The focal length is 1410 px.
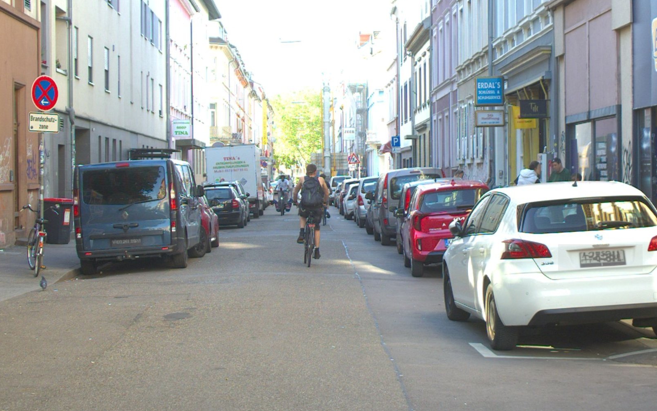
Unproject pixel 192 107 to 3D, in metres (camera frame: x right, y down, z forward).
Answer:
(-6.89, -4.96, 71.32)

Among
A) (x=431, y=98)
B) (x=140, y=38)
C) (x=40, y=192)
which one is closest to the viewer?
(x=40, y=192)

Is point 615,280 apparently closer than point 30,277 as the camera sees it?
Yes

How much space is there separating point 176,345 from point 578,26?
58.4 ft

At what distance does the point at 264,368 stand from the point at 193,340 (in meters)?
2.01

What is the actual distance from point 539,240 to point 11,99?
18999mm

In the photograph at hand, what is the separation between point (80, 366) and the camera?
448 inches

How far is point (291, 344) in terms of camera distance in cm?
1269

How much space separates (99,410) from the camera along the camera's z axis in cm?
926

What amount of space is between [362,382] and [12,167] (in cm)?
1998

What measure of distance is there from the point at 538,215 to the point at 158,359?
3539 millimetres

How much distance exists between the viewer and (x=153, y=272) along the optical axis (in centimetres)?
2272

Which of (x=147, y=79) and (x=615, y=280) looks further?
(x=147, y=79)

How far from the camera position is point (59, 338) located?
13410 mm

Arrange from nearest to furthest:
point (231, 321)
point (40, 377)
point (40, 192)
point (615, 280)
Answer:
point (40, 377), point (615, 280), point (231, 321), point (40, 192)

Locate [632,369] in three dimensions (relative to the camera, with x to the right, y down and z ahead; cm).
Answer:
(251, 134, 1164)

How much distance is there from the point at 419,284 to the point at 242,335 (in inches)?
284

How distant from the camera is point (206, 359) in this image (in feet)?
38.6

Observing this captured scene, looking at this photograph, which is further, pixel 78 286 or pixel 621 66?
pixel 621 66

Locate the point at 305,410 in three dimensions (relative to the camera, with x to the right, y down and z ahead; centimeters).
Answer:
(-15, 135, 931)

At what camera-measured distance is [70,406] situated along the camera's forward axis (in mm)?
9460

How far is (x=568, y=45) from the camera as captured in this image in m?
29.5

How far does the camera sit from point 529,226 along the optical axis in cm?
1250
